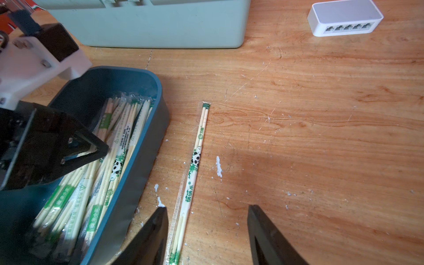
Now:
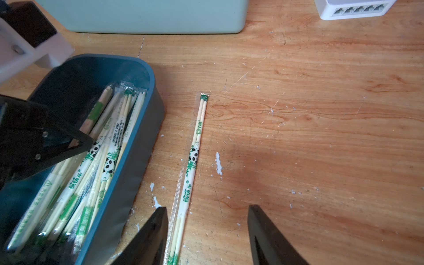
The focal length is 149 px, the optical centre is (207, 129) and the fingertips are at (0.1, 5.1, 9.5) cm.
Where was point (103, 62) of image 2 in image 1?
[114, 74]
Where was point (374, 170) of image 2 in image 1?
[365, 174]
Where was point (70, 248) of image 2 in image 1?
[81, 244]
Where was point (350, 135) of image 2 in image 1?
[342, 140]
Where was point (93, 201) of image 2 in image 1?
[101, 200]
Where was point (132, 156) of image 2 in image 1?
[139, 157]
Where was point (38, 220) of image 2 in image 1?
[51, 218]
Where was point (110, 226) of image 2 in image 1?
[117, 223]
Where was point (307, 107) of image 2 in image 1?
[301, 115]
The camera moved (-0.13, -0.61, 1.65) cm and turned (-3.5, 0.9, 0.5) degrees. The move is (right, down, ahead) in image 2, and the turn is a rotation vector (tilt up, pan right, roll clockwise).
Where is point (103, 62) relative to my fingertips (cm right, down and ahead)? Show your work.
Same point in image 1: (114, 74)
Lens distortion: small
Without the rotation = (114, 74) rotated by (3.5, -0.9, -0.5) degrees = (108, 64)
Shift in x = 108 - 103 = 5 px, too small to triangulate
Depth by eye ~ 21.2 cm
Right of the camera ~ -15.0 cm
Down from the camera ~ -8.8 cm
Offset = (right, down, depth) - fingertips = (-15.0, -8.8, 21.2) - (0.1, 5.1, 9.5) = (-15.1, -13.9, 11.7) cm
Between the fingers? no
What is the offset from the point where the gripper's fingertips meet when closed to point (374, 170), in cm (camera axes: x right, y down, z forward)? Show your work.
Same point in image 1: (365, 174)
Lens distortion: small
Without the rotation = (365, 174) rotated by (3.5, -0.9, -0.5) degrees = (358, 162)
Shift in x = 358 - 374 = -16 px
Pixels from centre = 358 - 207 = 151 px
Depth = (focal length * move right - pixels from centre * move ahead) / shift = (149 * (-0.13) - 151 * 1.65) / (-16) = (-19.37 - 249.15) / (-16) = -268.52 / (-16) = 16.8 cm
Right of the camera ~ 19.0 cm
Down from the camera ~ 4.4 cm
Offset = (right, down, depth) - fingertips = (19.0, 4.4, 16.8) - (0.1, 5.1, 9.5) = (18.9, -0.7, 7.3) cm
Between the fingers? no
